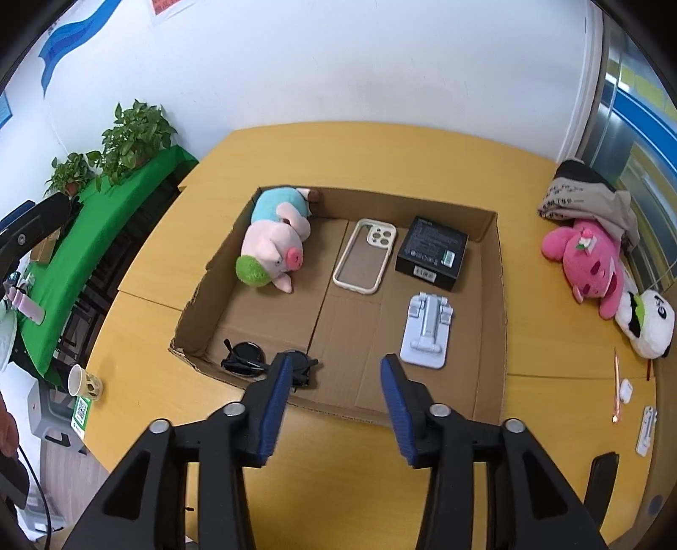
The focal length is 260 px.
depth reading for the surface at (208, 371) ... 30.0 cm
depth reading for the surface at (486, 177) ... 54.1 cm
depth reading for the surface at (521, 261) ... 40.5 cm
